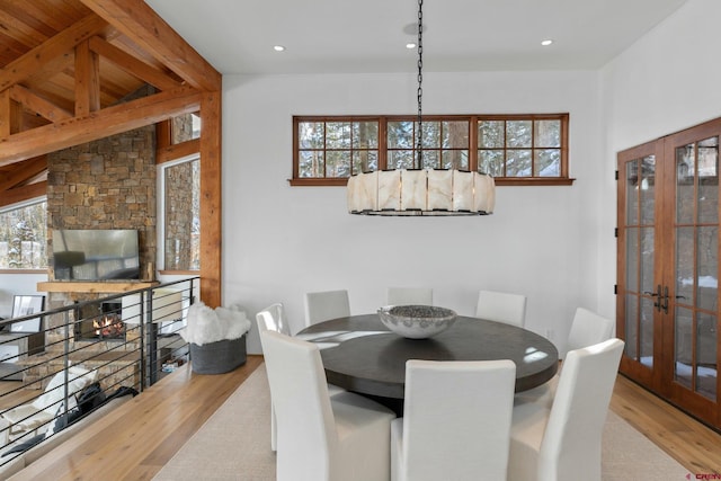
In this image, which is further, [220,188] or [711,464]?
[220,188]

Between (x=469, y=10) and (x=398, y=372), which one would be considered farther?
(x=469, y=10)

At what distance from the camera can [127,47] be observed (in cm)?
423

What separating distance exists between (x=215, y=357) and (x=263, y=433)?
128 cm

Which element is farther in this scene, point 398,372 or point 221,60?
point 221,60

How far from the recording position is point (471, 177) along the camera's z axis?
2137mm

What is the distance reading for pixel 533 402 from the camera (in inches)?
82.7

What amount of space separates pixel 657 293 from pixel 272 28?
12.3 feet

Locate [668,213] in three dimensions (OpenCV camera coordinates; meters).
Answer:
(2.36, -0.21, 3.03)

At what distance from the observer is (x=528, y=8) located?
2.91 m

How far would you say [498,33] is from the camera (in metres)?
3.27

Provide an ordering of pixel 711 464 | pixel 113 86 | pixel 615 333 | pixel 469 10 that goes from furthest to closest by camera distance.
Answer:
pixel 113 86
pixel 615 333
pixel 469 10
pixel 711 464

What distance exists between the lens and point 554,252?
13.3 feet

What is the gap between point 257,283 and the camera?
4188mm

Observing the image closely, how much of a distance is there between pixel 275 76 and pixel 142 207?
3.43 metres

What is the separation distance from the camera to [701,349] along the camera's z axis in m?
2.77

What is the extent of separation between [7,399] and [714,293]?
25.6 ft

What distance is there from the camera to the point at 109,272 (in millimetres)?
6066

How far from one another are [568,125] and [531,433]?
335 centimetres

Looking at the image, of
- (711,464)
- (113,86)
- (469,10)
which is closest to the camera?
(711,464)

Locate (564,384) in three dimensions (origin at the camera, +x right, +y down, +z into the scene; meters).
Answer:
(0.80, 0.57, 1.56)

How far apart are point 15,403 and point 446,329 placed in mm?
5794

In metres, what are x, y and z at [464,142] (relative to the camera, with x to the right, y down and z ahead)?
(1.10, -1.03, 4.16)
